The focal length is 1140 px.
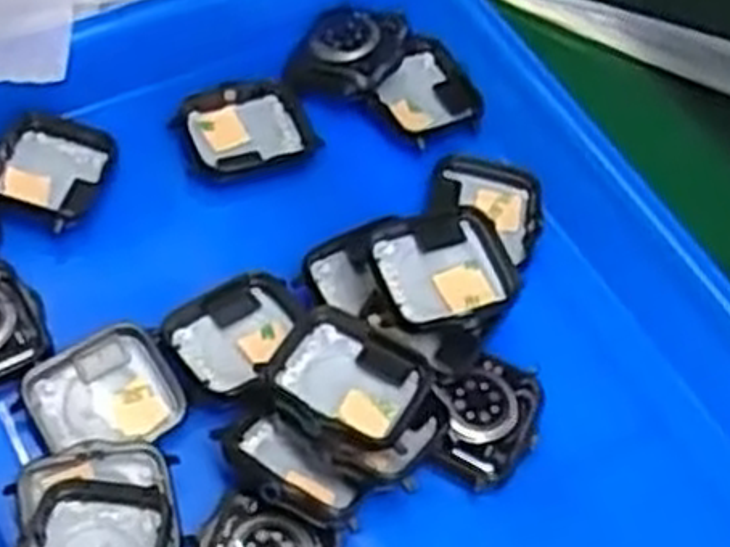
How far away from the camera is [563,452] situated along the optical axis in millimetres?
354

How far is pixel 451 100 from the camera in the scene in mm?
431

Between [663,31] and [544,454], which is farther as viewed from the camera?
[663,31]

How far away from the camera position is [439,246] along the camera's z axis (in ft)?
1.19

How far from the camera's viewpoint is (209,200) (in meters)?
0.39

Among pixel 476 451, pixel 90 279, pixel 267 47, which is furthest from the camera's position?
pixel 267 47

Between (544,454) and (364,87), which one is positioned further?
(364,87)

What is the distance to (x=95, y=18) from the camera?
1.289ft

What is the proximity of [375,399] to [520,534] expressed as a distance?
0.06 metres

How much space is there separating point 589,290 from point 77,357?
0.562 ft

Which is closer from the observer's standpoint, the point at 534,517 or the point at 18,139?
the point at 534,517

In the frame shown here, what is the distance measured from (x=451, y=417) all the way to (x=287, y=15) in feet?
0.56

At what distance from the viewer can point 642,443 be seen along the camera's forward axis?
0.36 meters

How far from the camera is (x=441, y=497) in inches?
13.33

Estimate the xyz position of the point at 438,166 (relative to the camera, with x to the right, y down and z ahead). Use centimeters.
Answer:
(2.5, -3.7, 40.3)

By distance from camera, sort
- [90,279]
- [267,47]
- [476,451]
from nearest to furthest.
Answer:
[476,451] < [90,279] < [267,47]

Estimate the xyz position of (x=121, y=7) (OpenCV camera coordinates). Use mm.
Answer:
(-86, -93, 398)

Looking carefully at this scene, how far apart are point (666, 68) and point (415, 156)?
0.400 feet

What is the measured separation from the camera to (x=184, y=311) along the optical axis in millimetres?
354

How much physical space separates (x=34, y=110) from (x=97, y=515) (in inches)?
5.86

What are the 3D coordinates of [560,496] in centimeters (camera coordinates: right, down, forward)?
(5.8, 6.7, 34.8)

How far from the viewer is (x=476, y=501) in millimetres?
341

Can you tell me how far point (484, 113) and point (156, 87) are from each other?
0.12 m
